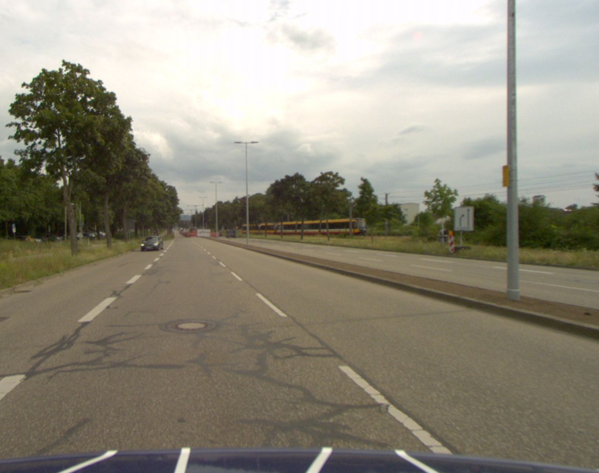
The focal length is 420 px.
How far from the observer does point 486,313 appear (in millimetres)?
8949

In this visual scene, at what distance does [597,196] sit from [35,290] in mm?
51264

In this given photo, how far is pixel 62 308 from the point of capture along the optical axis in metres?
8.82

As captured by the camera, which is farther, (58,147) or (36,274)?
(58,147)

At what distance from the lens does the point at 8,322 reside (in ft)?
23.6

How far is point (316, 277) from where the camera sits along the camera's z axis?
16514mm

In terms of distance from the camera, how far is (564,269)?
23480 mm

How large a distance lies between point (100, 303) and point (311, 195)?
5718 centimetres

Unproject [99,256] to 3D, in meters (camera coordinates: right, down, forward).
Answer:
(-12.64, 1.27, 24.18)

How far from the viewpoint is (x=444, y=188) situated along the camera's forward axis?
1382 inches

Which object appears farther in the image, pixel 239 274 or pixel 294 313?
pixel 239 274

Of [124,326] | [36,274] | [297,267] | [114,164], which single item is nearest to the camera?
[124,326]

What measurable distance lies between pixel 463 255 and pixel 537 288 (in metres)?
16.2

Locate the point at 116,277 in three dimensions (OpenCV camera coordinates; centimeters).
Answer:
(-726, 165, 1530)

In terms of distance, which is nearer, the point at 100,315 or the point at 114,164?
the point at 100,315

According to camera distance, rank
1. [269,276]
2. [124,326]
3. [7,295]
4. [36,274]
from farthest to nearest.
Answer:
[269,276], [36,274], [7,295], [124,326]

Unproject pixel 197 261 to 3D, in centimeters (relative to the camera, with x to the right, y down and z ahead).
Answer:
(-653, 157, 2559)

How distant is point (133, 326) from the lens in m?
7.16

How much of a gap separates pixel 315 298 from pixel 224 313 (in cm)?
302

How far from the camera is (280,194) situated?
230 feet

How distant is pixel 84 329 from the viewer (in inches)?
269

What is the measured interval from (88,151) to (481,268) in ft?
79.3

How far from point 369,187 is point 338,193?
11047mm
